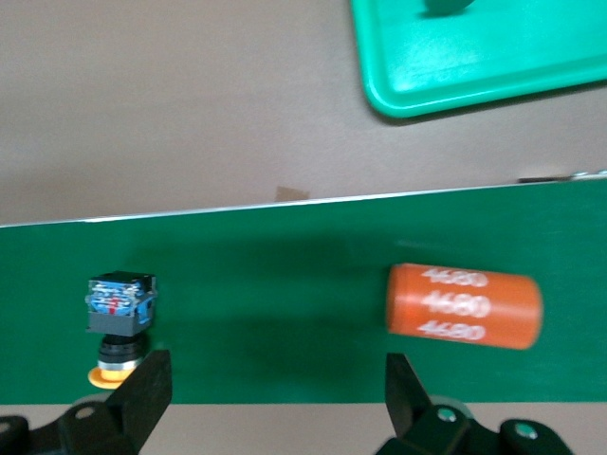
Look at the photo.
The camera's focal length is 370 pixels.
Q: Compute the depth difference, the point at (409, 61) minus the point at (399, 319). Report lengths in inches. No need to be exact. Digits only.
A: 3
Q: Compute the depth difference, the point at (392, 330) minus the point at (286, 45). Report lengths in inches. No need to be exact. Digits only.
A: -3
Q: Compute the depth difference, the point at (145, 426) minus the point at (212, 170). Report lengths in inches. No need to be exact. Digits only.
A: -8
